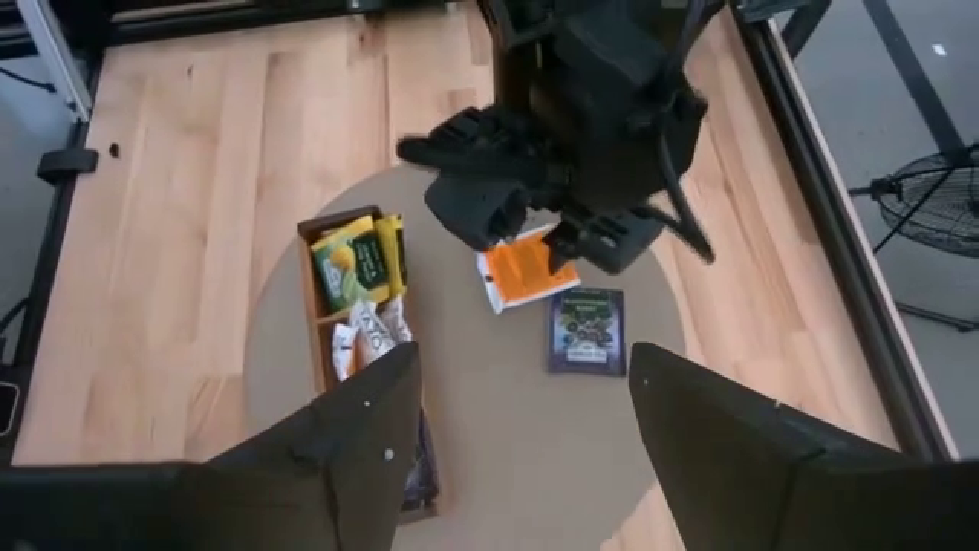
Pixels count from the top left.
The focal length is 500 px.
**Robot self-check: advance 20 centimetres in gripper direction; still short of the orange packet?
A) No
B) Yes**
B

